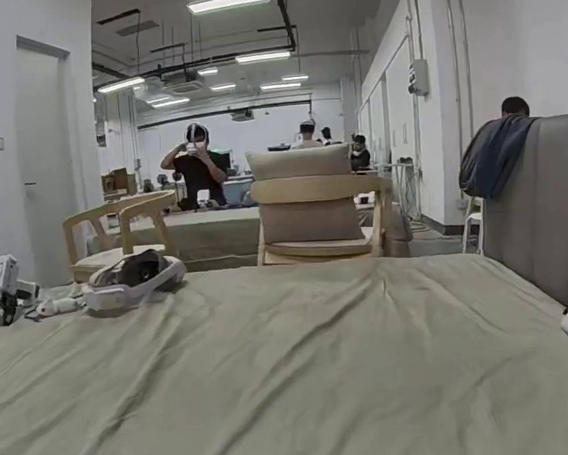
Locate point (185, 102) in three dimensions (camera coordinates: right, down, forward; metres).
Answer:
(-2.129, -2.768, 8.044)

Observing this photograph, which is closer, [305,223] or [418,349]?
[418,349]

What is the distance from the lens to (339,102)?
7.862 meters

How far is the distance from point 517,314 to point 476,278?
230 mm

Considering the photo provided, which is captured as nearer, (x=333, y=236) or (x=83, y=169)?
(x=333, y=236)

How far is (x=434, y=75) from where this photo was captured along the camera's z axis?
3515 mm

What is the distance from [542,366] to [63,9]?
4512mm

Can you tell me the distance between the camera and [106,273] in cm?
88.6

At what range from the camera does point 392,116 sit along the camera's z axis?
5825mm

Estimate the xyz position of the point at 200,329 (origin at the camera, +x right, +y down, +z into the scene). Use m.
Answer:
(-0.157, 0.185, 0.685)

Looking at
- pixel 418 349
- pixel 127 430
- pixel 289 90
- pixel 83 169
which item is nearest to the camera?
pixel 127 430

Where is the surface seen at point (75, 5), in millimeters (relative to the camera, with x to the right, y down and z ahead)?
(-2210, -2460, 3363)

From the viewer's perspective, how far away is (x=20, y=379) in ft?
1.753

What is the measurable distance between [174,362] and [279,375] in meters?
0.179

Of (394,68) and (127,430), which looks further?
(394,68)

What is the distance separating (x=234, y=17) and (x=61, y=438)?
9237 millimetres

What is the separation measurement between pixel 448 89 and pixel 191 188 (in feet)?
8.553

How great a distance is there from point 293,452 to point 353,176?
45.33 inches

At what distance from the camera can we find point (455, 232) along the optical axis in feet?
11.837

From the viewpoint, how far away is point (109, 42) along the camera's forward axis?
8.833 metres

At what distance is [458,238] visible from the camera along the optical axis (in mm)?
3523

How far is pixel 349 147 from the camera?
136.7cm

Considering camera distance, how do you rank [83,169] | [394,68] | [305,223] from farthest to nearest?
[394,68] → [83,169] → [305,223]
